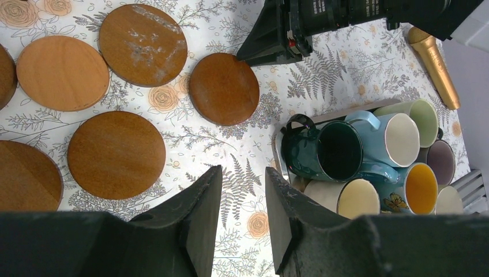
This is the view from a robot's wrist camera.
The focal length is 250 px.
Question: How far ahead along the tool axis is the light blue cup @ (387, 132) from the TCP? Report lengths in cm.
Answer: 16.8

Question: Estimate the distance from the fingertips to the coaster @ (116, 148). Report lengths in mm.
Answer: 219

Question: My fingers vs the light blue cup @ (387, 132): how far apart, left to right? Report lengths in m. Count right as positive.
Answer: +0.217

